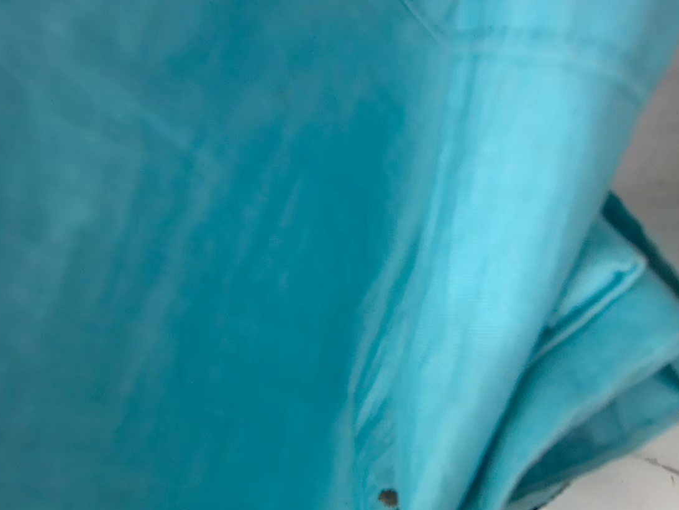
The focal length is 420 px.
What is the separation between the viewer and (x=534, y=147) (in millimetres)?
54

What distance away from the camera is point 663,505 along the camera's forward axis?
157mm

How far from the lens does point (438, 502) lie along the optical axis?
7.1cm

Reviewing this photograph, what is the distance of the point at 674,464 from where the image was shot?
0.16 m

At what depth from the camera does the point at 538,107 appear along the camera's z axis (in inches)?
2.11

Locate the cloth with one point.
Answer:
(164,249)

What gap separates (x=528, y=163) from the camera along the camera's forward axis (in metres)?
0.06

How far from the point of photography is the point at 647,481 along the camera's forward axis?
16.5 centimetres
